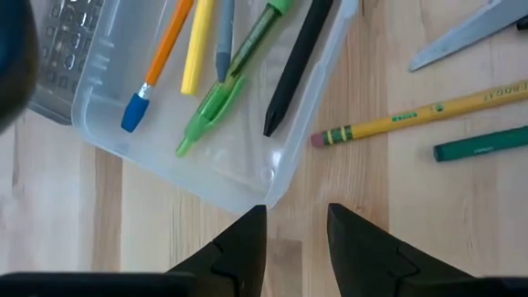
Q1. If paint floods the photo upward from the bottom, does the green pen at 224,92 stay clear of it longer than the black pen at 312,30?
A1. no

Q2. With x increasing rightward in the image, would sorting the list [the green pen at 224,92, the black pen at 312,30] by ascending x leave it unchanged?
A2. yes

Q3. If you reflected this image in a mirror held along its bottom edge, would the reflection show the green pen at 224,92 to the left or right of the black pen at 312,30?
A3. left

